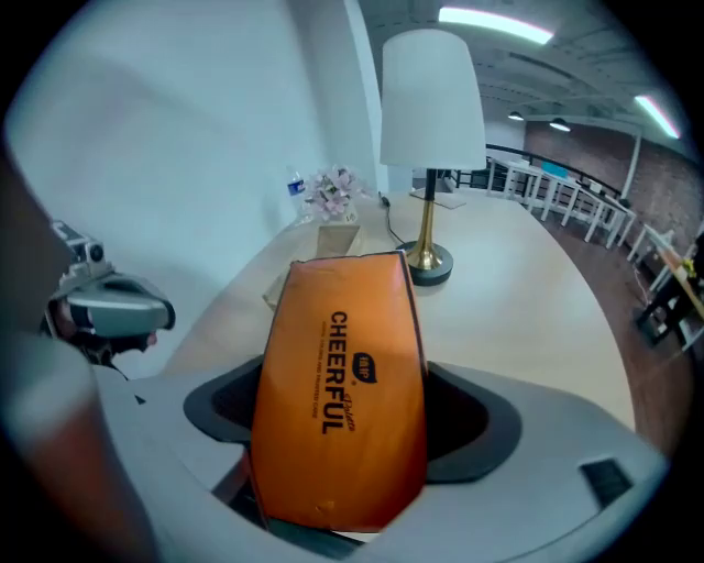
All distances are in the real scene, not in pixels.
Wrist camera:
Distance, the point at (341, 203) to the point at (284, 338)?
40.0 centimeters
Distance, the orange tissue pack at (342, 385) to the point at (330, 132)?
114.2 centimeters
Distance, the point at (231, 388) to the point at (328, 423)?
5.5 centimeters
